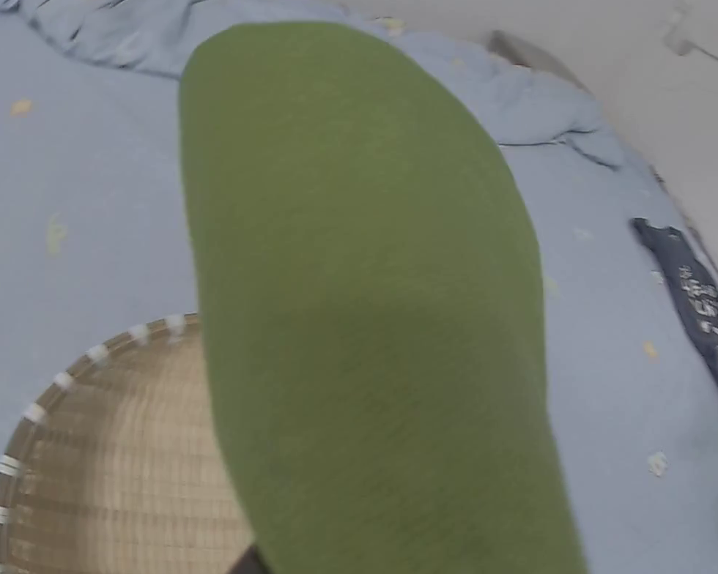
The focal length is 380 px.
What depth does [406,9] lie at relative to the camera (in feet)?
4.380

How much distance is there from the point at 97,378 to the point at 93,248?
0.519 ft

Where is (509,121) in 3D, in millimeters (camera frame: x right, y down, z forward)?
(317, -349, 711)

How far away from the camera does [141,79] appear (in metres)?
0.464

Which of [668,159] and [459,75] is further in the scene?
[668,159]

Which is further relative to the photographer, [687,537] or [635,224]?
[635,224]

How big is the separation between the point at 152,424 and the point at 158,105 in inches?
16.17

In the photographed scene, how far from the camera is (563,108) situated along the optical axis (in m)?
0.806

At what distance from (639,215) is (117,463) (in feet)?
3.549

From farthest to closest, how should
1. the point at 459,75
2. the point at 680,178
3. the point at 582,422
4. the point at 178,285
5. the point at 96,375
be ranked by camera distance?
the point at 680,178 > the point at 459,75 > the point at 582,422 > the point at 178,285 > the point at 96,375

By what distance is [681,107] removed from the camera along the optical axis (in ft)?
3.006

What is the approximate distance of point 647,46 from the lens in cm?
100.7

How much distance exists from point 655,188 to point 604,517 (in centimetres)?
108.4

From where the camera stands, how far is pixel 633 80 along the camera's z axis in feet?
3.569

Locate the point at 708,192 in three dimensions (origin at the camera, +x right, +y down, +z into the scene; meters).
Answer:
(1.100, -0.272, 0.871)

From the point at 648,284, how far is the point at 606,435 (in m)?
0.399

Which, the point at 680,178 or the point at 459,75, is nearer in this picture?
the point at 459,75

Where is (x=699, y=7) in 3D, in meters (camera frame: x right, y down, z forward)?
(1.180, -0.951, 0.772)

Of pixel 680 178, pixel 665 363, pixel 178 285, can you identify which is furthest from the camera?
pixel 680 178

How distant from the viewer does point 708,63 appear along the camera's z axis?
79.2cm

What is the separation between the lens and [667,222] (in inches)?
33.79

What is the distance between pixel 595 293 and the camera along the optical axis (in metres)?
0.546

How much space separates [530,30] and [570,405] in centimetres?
177.4
